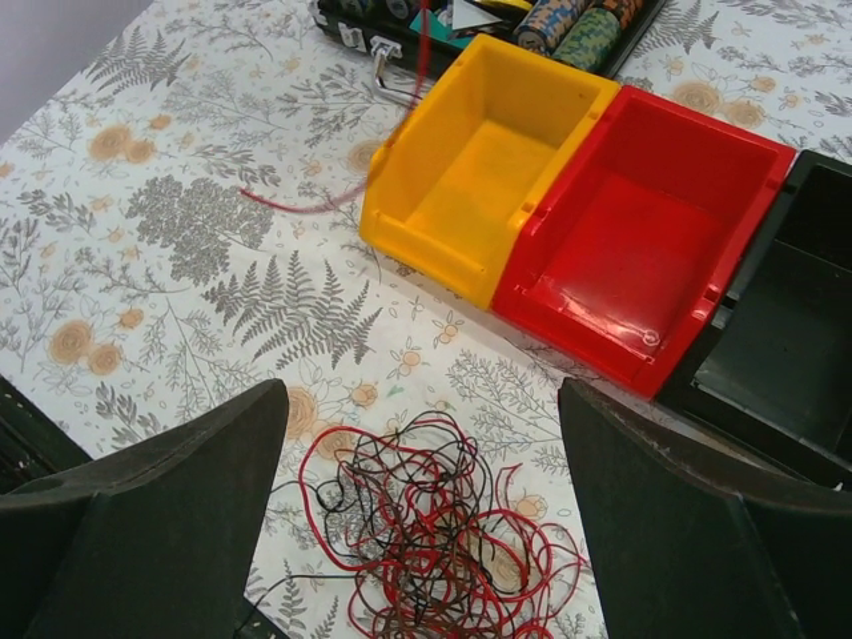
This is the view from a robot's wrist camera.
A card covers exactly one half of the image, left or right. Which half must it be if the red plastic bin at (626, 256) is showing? left
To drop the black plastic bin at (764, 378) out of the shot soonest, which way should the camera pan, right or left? left
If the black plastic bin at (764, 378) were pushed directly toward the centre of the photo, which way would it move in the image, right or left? left
